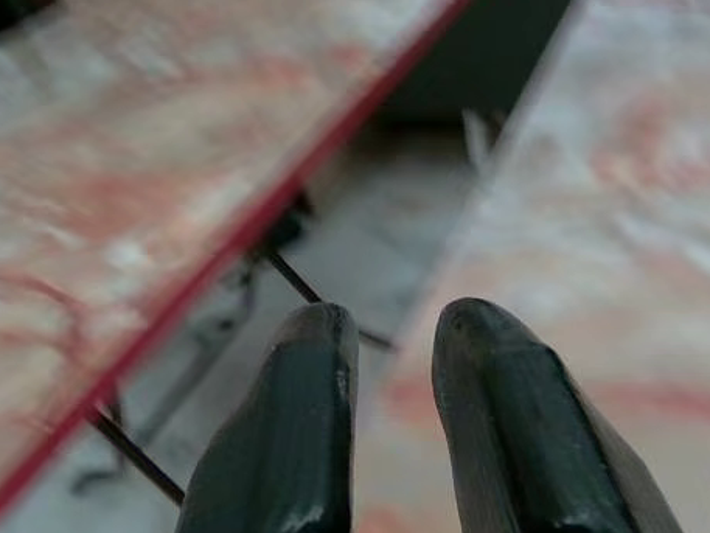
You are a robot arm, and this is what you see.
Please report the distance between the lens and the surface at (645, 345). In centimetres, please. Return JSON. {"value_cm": 24.5}
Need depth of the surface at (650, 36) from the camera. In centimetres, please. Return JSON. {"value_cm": 48.6}
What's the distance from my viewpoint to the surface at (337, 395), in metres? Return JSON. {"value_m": 0.070}
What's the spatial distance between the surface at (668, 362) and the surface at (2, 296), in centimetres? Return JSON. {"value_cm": 38.5}
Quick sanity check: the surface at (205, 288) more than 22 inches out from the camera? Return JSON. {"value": false}
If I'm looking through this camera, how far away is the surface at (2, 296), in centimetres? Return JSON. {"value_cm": 40.1}
